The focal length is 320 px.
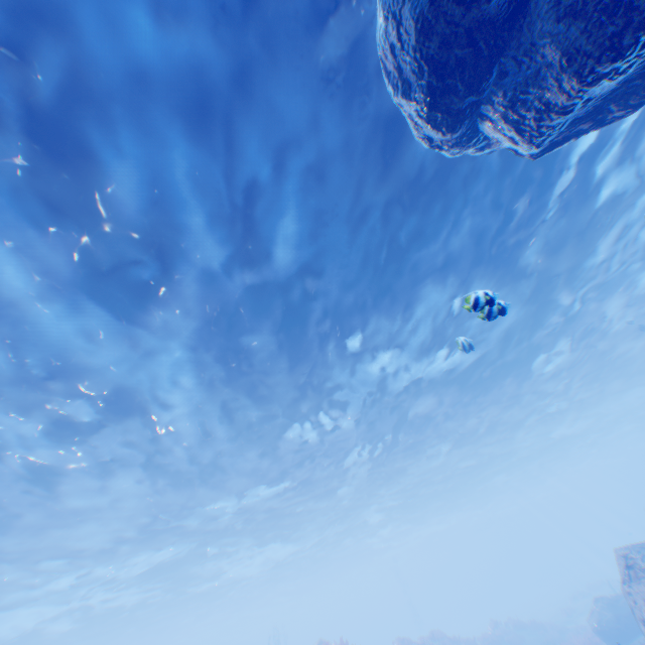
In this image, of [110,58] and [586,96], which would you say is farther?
[110,58]

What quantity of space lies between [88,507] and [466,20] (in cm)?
2297

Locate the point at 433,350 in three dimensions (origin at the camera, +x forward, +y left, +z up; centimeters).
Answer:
(1642, -567, -141)

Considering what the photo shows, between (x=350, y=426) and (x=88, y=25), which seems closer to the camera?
(x=88, y=25)

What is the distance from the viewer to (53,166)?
6.87 metres

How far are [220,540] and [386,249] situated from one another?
2743cm

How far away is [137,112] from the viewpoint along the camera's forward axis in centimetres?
668

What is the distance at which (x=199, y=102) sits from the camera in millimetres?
6871

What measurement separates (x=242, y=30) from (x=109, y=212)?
4914mm

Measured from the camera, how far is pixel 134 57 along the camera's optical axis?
20.1ft

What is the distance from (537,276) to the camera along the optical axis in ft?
48.6

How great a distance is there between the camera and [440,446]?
27.1m

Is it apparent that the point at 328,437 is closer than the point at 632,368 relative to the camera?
Yes

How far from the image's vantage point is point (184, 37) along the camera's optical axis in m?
6.15

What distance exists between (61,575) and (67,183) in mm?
27219

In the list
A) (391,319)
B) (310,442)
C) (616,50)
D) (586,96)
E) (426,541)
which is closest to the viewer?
(616,50)

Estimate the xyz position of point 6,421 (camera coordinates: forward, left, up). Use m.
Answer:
(11.17, 10.94, -3.44)

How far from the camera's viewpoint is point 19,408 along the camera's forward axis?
11.0m

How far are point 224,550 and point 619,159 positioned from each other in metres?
36.4

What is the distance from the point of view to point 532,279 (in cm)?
1487

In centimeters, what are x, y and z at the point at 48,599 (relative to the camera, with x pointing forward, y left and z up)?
(2359, 2002, -2024)

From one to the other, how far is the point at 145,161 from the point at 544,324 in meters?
20.0

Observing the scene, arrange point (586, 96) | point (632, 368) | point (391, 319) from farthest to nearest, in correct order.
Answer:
point (632, 368), point (391, 319), point (586, 96)
